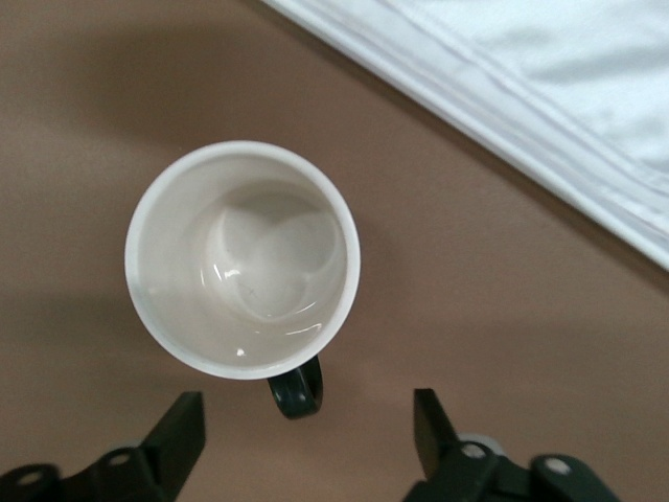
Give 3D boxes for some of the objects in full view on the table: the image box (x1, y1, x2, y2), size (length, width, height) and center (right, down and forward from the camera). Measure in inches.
white mug: [125, 141, 361, 417], [4.4, 3.5, 3.9], [-1.5, 0.6, 7.7] in

